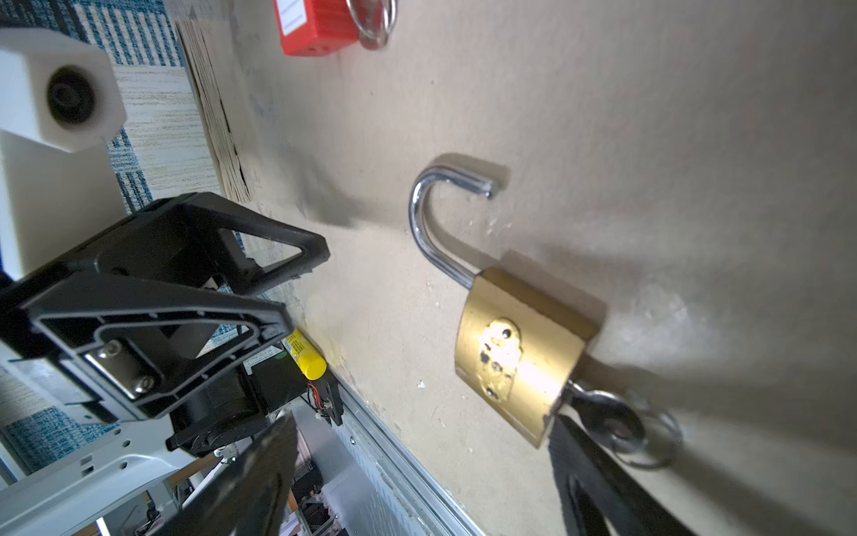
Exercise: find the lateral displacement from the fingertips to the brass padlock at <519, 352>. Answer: 0.030 m right
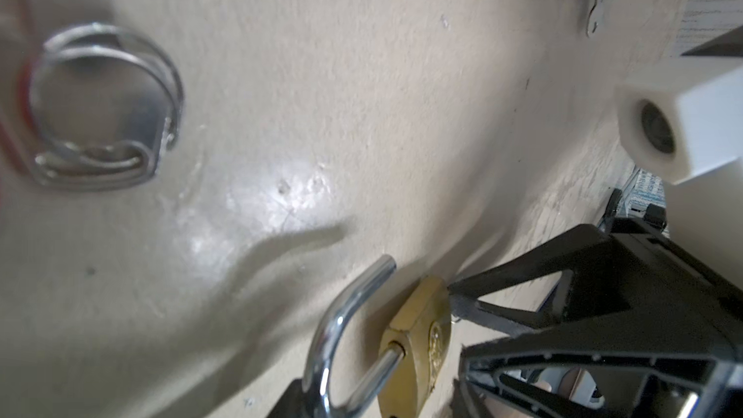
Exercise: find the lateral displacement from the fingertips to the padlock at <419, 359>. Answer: 0.016 m right
